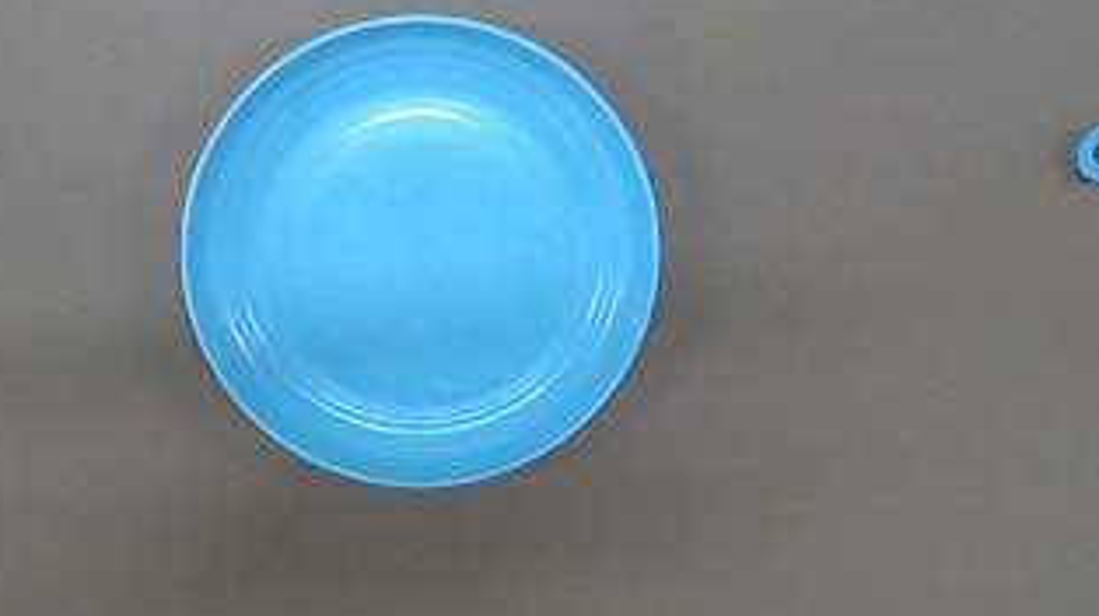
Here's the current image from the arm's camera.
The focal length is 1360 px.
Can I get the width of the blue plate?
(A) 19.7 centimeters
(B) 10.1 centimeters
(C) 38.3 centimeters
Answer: A
